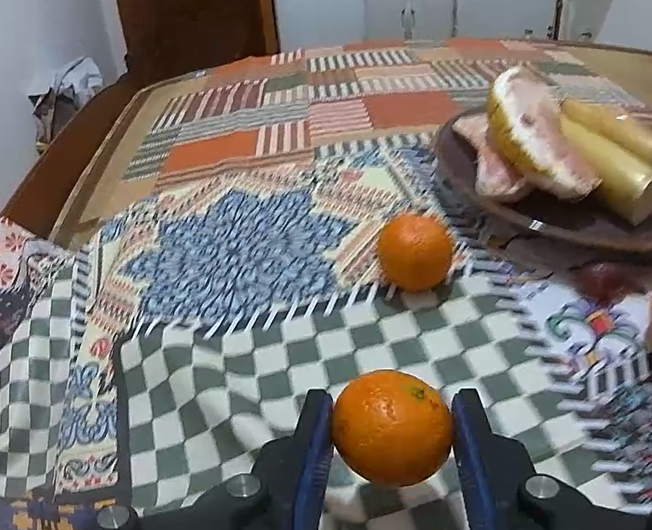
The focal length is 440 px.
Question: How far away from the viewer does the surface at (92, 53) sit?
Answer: The camera is 81 inches from the surface at (92, 53).

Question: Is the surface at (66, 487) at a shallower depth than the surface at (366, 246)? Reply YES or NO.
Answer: YES

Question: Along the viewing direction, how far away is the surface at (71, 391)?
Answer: The surface at (71, 391) sits about 8 inches away.

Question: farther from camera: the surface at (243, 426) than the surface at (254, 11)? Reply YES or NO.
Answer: NO

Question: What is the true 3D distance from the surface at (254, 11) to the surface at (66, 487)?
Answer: Roughly 97 inches.

